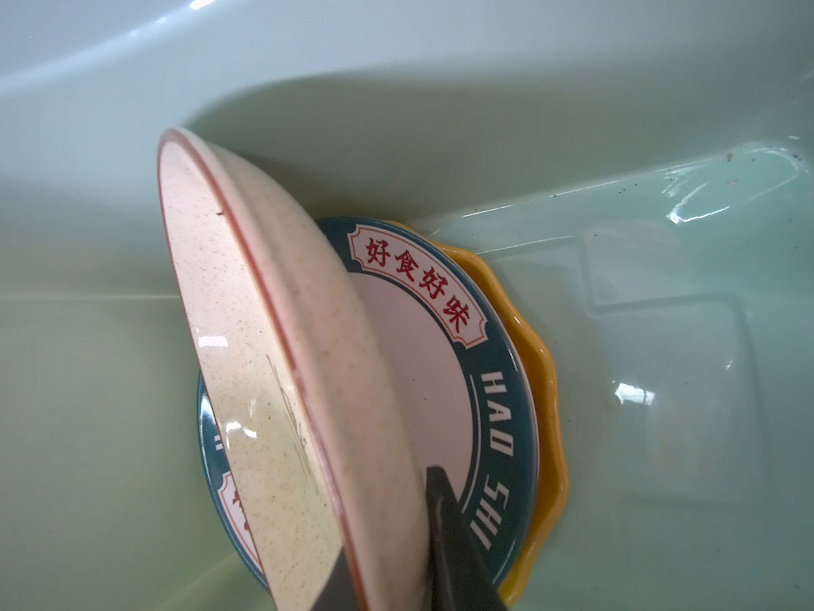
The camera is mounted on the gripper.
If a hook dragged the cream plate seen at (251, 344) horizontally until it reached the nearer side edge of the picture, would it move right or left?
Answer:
left
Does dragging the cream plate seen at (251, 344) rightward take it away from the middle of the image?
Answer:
no
